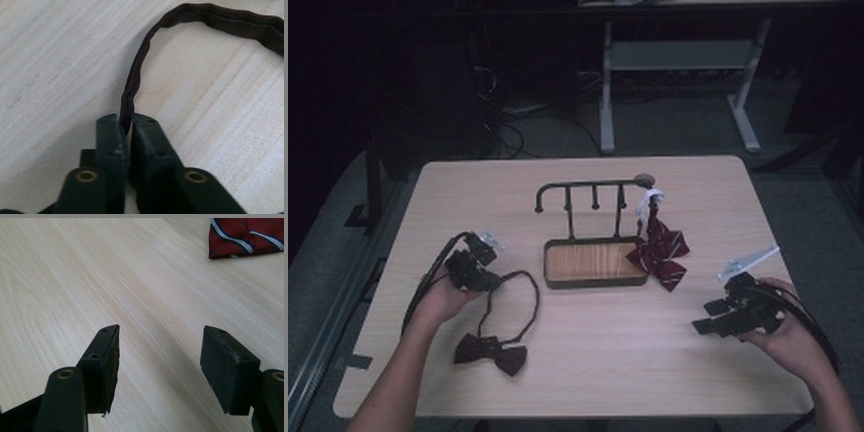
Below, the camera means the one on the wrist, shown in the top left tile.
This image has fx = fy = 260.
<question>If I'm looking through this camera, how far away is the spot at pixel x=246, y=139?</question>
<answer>Roughly 11.9 centimetres</answer>
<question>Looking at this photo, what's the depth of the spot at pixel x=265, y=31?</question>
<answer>Roughly 12.3 centimetres</answer>
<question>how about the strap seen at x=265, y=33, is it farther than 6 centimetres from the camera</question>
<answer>Yes</answer>
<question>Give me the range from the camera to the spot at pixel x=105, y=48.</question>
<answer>Roughly 11.8 centimetres</answer>
